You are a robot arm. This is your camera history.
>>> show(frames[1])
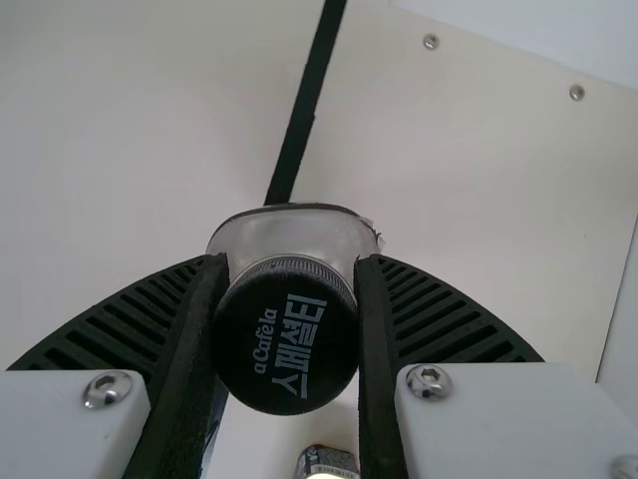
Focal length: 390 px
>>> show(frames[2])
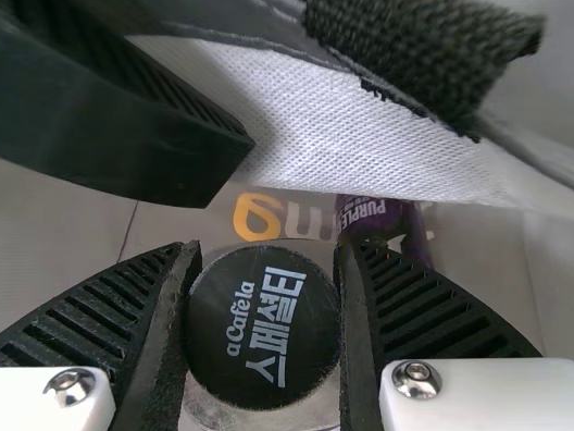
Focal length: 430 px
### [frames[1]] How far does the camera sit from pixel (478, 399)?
2.4 inches.

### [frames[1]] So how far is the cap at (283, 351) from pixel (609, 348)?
14.3 inches.

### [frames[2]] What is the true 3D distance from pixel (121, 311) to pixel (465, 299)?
2.8 inches.

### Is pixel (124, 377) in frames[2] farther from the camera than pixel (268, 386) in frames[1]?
No.

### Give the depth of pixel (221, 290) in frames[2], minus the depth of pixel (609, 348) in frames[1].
-9.4 inches.

